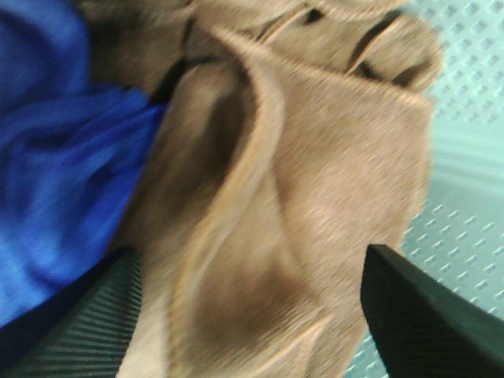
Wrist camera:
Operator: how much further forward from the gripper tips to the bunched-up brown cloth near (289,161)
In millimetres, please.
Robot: Approx. 80 mm.
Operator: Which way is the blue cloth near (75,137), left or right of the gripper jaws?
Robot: Left.
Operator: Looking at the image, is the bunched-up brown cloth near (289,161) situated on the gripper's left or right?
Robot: Right.
